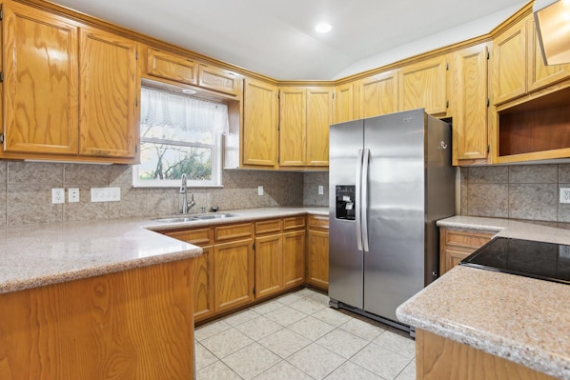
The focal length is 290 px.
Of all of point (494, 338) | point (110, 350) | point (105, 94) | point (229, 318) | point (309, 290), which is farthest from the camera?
point (309, 290)

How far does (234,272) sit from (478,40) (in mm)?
2811

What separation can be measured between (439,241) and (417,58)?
1.64 m

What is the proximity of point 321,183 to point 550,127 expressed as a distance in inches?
88.6

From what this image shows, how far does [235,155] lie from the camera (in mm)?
3057

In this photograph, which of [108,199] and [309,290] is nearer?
[108,199]

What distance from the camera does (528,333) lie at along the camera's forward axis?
569 mm

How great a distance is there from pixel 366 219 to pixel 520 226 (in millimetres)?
1070

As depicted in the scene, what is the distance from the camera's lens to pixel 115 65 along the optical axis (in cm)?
218

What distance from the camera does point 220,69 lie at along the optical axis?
2.81 metres

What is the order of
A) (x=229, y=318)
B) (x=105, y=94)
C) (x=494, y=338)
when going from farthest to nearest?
(x=229, y=318) > (x=105, y=94) > (x=494, y=338)

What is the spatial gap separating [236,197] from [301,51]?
1702 millimetres

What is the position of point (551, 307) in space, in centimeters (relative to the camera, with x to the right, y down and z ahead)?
(65, 29, 70)

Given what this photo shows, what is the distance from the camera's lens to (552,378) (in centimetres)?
54

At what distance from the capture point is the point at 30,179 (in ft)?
6.92

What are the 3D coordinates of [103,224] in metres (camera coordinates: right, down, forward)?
(-1.32, 0.25, 2.15)

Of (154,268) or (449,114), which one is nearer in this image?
(154,268)

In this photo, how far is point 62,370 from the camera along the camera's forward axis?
1075mm

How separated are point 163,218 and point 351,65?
264 cm

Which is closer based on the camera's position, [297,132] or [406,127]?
[406,127]

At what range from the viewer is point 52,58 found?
1.93m

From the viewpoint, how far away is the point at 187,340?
140cm

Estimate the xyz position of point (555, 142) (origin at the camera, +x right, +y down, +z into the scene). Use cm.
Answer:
(204, -36, 215)
